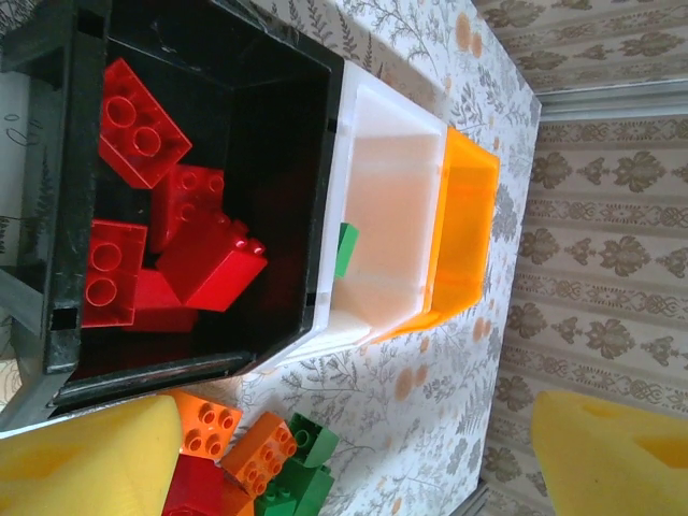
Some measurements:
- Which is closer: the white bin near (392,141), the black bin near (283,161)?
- The black bin.
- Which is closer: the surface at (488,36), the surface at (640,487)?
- The surface at (640,487).
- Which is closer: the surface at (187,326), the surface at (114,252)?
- The surface at (114,252).
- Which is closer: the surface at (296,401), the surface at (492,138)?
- The surface at (296,401).
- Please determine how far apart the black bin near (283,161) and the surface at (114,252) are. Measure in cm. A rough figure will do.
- Roughly 9 cm.
